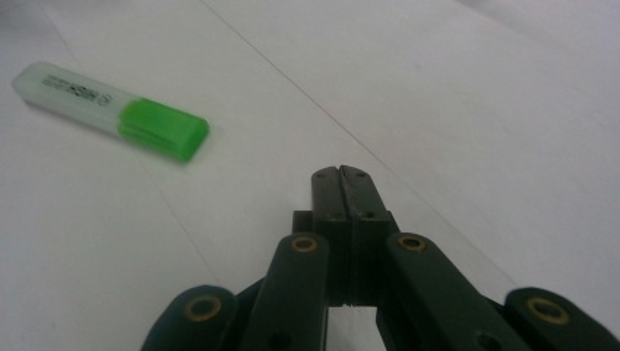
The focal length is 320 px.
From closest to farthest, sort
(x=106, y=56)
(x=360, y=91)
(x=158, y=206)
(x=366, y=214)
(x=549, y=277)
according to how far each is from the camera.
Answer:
1. (x=366, y=214)
2. (x=549, y=277)
3. (x=158, y=206)
4. (x=360, y=91)
5. (x=106, y=56)

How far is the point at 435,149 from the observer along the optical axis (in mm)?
154

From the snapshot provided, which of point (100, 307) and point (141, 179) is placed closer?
point (100, 307)

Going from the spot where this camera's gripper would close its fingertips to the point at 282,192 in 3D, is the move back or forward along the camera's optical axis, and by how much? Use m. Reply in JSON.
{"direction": "forward", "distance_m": 0.037}

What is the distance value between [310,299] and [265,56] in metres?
0.166

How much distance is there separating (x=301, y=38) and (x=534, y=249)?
0.165 m

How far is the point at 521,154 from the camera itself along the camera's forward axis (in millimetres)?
151

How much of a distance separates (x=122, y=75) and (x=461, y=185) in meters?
0.200

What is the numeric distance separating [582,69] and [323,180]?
0.571 feet

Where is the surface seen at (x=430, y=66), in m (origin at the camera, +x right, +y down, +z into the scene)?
(0.069, -0.062, 0.179)

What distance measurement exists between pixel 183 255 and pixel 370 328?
0.084 meters

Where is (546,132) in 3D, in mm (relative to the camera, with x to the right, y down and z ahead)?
(117, -22, 155)

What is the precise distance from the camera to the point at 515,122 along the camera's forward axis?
0.159 meters

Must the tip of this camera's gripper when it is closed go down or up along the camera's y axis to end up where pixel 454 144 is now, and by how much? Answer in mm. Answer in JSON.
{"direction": "up", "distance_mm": 24}

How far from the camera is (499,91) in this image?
168 millimetres

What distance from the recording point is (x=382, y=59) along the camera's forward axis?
184mm

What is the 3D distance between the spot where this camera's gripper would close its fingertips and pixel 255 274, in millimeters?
50

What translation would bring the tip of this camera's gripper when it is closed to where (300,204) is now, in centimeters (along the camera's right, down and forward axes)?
(-1.3, 0.4, 3.4)

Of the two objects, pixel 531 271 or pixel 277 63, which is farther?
pixel 277 63

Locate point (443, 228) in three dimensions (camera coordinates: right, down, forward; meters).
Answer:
(0.058, 0.023, 0.137)

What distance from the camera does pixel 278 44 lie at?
0.195m

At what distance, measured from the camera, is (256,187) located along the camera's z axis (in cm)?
15.1

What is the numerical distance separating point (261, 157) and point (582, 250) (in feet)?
0.476

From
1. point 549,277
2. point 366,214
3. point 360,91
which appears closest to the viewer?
point 366,214

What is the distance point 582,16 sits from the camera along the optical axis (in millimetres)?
191

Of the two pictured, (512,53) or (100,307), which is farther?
(512,53)

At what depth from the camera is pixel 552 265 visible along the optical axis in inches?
5.03
